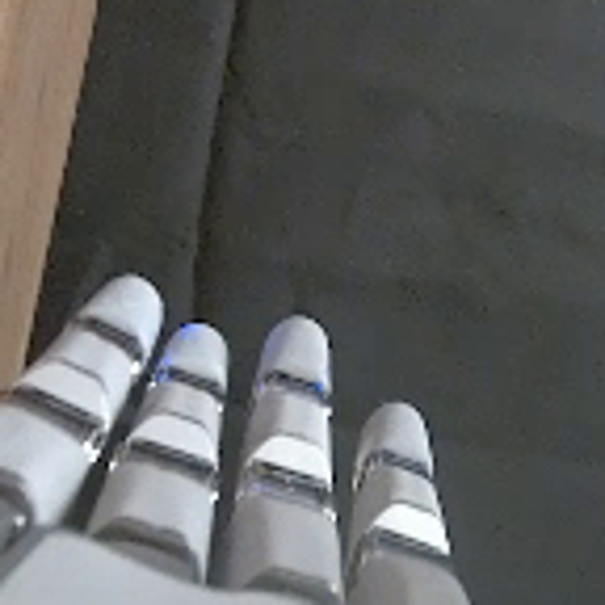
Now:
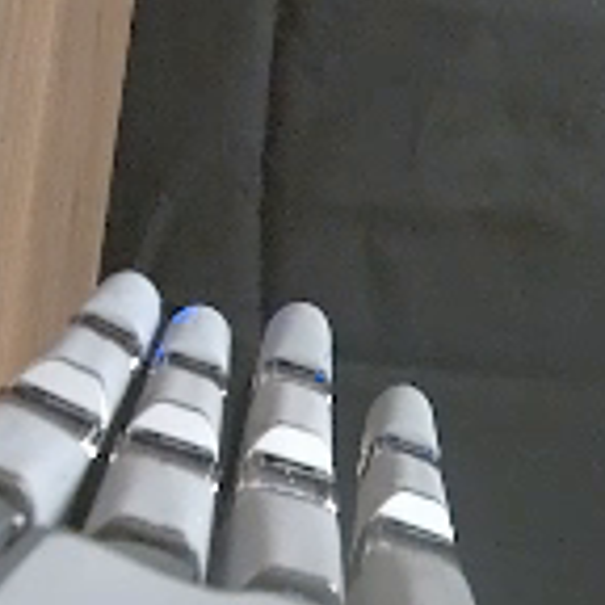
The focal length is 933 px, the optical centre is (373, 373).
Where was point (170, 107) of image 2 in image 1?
[115, 161]
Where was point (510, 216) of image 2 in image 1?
[434, 287]
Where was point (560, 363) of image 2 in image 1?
[475, 429]
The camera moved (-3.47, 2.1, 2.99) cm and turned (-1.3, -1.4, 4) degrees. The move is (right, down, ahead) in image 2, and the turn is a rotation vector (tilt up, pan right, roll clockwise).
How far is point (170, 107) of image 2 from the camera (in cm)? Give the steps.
Same point in image 1: (115, 161)
Lens distortion: small, but non-square pixels can throw off triangulation
Depth by eye ≈ 54.6 cm
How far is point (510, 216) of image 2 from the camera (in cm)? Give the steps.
Same point in image 1: (434, 287)
Lens distortion: small, but non-square pixels can throw off triangulation
Depth by eye ≈ 57.9 cm
